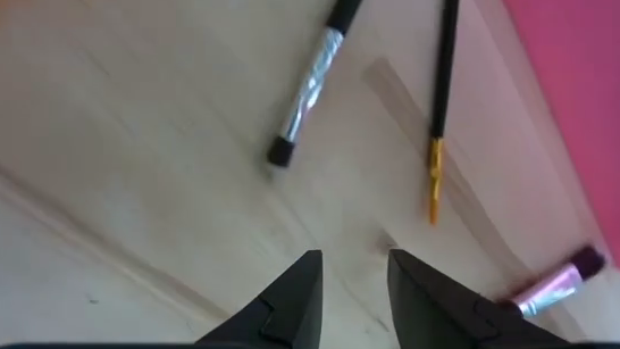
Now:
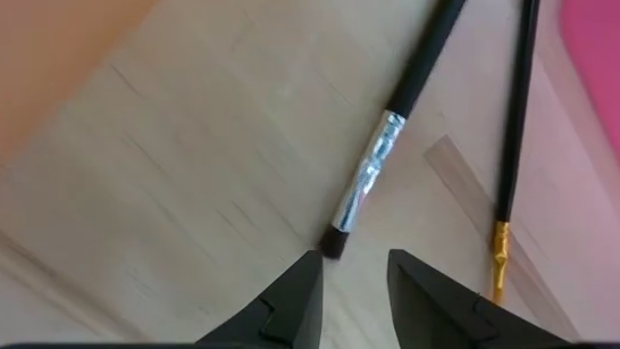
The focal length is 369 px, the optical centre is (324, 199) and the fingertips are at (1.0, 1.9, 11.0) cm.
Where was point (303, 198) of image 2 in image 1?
[251, 109]
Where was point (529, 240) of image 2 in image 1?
[461, 155]
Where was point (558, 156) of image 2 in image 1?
[486, 79]
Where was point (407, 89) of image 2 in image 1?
[344, 6]
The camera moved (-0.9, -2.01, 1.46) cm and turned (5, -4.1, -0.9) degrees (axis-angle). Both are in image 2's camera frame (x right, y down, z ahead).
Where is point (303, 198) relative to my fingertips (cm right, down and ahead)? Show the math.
Match in image 1: (251, 109)
Lens distortion: small
With the camera's turn undone = (251, 109) rotated by (-5, 4.1, 0.9) degrees = (280, 142)
Parallax in y = 142 − 198 = -56 px
Pixels from centre = 142 − 199 = -57 px
Depth = (focal length × move down − pixels from centre × move ahead) / parallax = (369 × (-2.01) − (-57) × 1.46) / (-56) = (-741.69 − (-83.22)) / (-56) = -658.47 / (-56) = 11.8 cm
Right of the camera = (x − centre x) × depth / focal length = (303 − 324) × 11.8 / 369 = -0.7 cm
Down from the camera = (y − centre y) × depth / focal length = (198 − 199) × 11.8 / 369 = 0.0 cm
From the fingertips = (right, down, depth) − fingertips = (-0.7, 0.0, 11.8) − (1.0, 1.9, 11.0) = (-1.7, -1.9, 0.8) cm
Between the fingers? maybe
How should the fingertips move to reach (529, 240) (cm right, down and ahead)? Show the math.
Match in image 1: (461, 155)
Lens distortion: small
With the camera's turn undone = (461, 155) rotated by (-5, 4.1, 0.9) degrees = (491, 189)
Parallax in y = 189 − 240 = -51 px
Pixels from centre = 189 − 199 = -10 px
Depth = (focal length × move down − pixels from centre × move ahead) / parallax = (369 × (-2.01) − (-10) × 1.46) / (-51) = (-741.69 − (-14.6)) / (-51) = -727.09 / (-51) = 14.3 cm
Right of the camera = (x − centre x) × depth / focal length = (529 − 324) × 14.3 / 369 = 7.9 cm
Down from the camera = (y − centre y) × depth / focal length = (240 − 199) × 14.3 / 369 = 1.6 cm
From the fingertips = (right, down, depth) − fingertips = (7.9, 1.6, 14.3) − (1.0, 1.9, 11.0) = (6.9, -0.3, 3.3) cm
Between the fingers? no
